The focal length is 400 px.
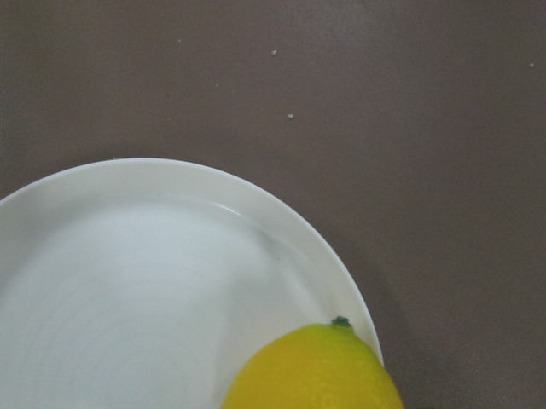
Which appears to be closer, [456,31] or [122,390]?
[122,390]

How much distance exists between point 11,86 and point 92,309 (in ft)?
0.362

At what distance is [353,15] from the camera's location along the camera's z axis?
0.198m

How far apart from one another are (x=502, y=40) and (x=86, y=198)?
213 mm

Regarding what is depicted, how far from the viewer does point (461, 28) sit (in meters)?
0.201

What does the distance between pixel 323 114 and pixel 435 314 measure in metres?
0.104

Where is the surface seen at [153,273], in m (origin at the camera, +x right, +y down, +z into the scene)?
(-0.050, 0.028, 0.166)

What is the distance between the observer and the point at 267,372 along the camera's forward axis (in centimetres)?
12.7

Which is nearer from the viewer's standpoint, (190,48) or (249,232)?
(249,232)

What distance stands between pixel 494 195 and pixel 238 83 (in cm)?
13.2

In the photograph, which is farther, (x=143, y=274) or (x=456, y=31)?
(x=456, y=31)

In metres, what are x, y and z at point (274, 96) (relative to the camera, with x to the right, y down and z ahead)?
(0.000, -0.052, 0.188)

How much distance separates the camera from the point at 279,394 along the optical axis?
0.118 metres

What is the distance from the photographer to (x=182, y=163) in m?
0.163

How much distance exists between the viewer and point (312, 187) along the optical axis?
0.182m

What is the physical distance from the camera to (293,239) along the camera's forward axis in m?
0.165

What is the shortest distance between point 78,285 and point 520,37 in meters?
0.242

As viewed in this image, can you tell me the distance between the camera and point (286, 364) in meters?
0.125

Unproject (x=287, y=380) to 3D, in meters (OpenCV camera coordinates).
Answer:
(0.004, 0.053, 0.120)

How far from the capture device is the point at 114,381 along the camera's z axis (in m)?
0.157

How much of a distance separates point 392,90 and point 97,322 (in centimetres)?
16.8
